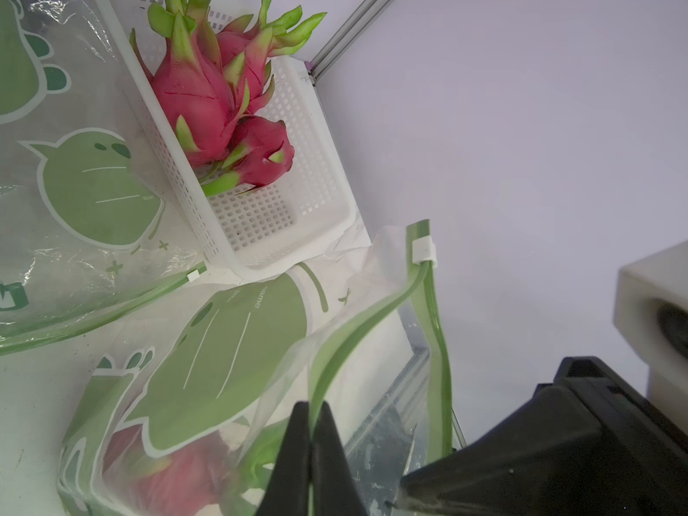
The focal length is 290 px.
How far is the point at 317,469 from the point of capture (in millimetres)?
68

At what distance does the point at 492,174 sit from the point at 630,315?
552 mm

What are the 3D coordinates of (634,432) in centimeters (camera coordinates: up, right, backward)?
(-6.0, 10.5, -11.8)

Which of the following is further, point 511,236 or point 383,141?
point 383,141

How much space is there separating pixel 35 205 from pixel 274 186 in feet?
1.105

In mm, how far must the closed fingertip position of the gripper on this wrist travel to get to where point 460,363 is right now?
719

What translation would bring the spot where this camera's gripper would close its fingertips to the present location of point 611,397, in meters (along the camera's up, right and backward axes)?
(-0.004, 0.118, -0.036)

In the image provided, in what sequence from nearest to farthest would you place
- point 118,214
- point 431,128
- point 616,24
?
point 118,214 < point 616,24 < point 431,128

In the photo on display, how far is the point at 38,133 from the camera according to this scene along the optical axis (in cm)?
20.3

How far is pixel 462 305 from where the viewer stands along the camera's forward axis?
0.692 m

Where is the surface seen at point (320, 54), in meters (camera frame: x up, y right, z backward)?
(0.474, -0.063, -0.712)

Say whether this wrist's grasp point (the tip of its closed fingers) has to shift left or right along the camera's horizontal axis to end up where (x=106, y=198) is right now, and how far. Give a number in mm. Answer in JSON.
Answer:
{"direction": "left", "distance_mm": 198}

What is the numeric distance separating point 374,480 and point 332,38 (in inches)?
31.65

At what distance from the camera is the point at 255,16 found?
0.419 m

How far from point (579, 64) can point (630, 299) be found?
563mm

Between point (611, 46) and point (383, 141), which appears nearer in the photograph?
point (611, 46)

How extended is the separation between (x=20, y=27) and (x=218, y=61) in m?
0.173

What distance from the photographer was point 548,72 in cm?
51.4

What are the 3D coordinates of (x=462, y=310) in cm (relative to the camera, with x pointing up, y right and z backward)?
(-11.2, 26.6, -69.5)

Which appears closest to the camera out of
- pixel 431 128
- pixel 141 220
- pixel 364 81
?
pixel 141 220

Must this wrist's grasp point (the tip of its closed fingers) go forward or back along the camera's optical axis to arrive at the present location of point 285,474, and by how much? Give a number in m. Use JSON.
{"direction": "back", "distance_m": 0.031}

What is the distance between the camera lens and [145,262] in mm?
271

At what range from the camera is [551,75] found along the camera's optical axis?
51.4 centimetres

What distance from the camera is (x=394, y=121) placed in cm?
67.2

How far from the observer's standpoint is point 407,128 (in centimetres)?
66.2

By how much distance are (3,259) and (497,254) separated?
71.1cm

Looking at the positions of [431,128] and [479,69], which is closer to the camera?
[479,69]
